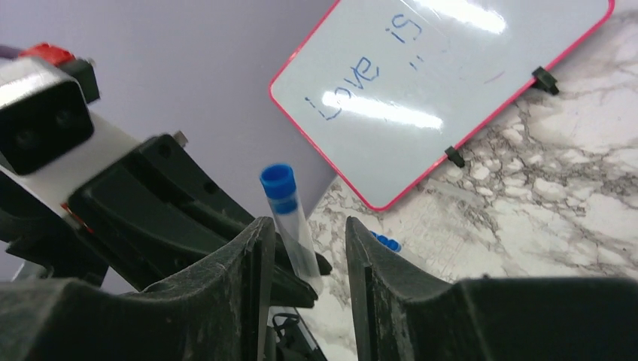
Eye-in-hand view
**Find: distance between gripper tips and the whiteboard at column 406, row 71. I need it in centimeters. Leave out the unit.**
41.5

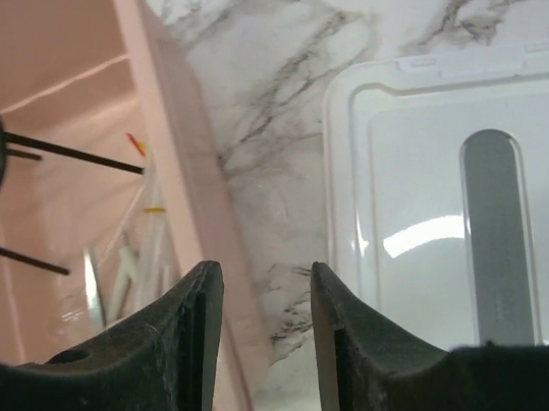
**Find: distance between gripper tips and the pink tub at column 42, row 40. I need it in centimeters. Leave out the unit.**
25.4

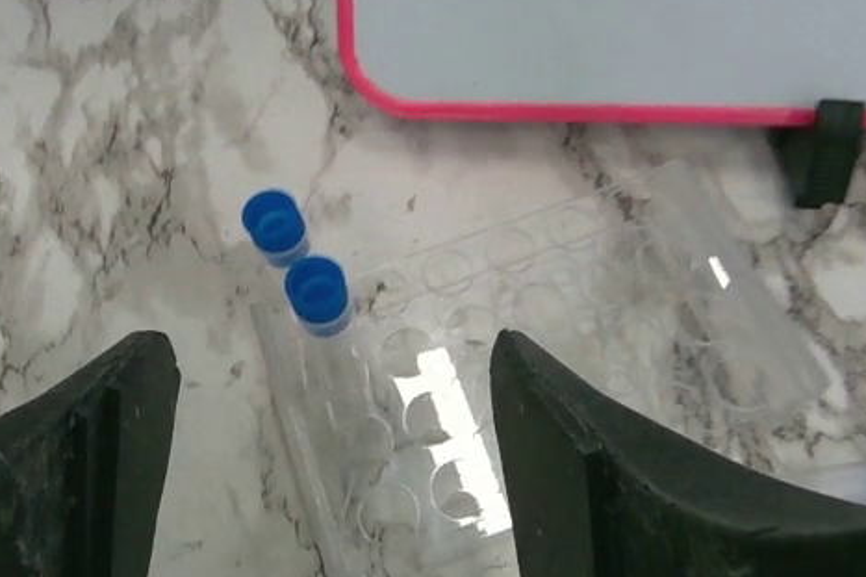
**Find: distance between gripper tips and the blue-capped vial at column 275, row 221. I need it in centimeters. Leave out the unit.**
3.6

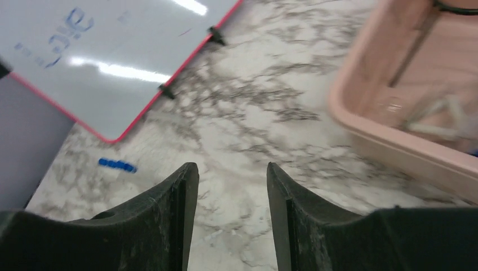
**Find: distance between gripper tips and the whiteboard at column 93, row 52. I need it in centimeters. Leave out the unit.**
43.3

